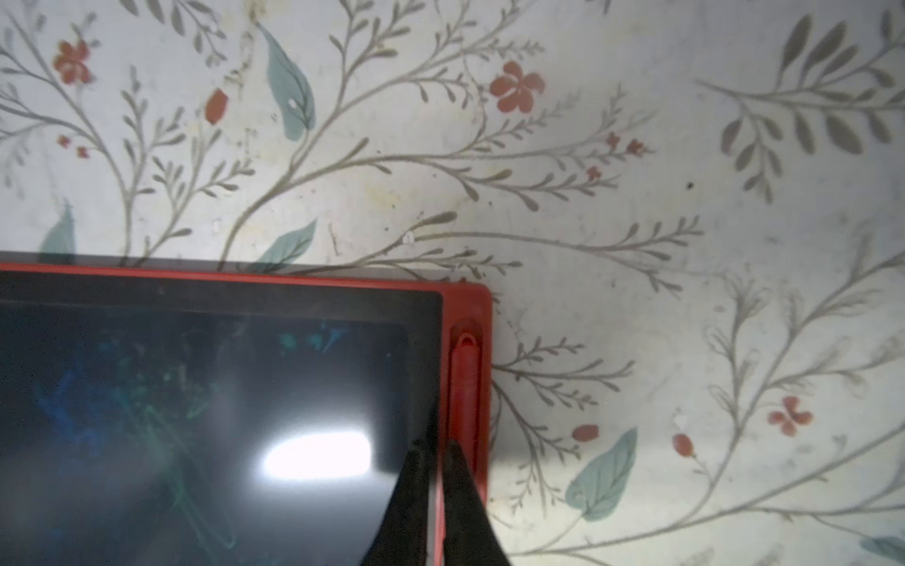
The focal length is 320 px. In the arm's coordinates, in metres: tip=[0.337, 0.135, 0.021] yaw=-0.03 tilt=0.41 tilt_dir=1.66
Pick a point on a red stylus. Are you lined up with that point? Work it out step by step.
Red stylus: at (464, 378)
Going straight down, the gripper lands at: (442, 439)
Gap right in the picture: about 0.006 m
Gap up in the picture: about 0.021 m
Picture right, in the arm's axes = (cos(yaw), sin(yaw)) = (cos(-0.03), sin(-0.03)) = (1.000, -0.030)
Picture up, in the arm's axes = (-sin(yaw), cos(yaw)) = (0.030, 1.000)
Move = gap right * picture right + gap up * picture up = 0.006 * (1.000, -0.030) + 0.021 * (0.030, 1.000) = (0.007, 0.021) m
Goal = tip + move = (0.337, 0.135) + (0.007, 0.021) = (0.344, 0.156) m
Length of the move = sqrt(0.007^2 + 0.021^2) = 0.022 m
Lined up (within 0.02 m)? 0.022 >= 0.02, so no
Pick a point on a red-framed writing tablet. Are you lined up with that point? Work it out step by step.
Red-framed writing tablet: at (245, 280)
Going straight down, the gripper lands at: (442, 439)
Gap right in the picture: about -0.062 m
Gap up in the picture: about 0.048 m
Picture right, in the arm's axes = (cos(yaw), sin(yaw)) = (cos(-0.03), sin(-0.03)) = (1.000, -0.030)
Picture up, in the arm's axes = (-sin(yaw), cos(yaw)) = (0.030, 1.000)
Move = gap right * picture right + gap up * picture up = -0.062 * (1.000, -0.030) + 0.048 * (0.030, 1.000) = (-0.061, 0.050) m
Goal = tip + move = (0.337, 0.135) + (-0.061, 0.050) = (0.276, 0.185) m
Length of the move = sqrt((-0.061)^2 + 0.050^2) = 0.079 m
Lined up (within 0.02 m)? 0.079 >= 0.02, so no
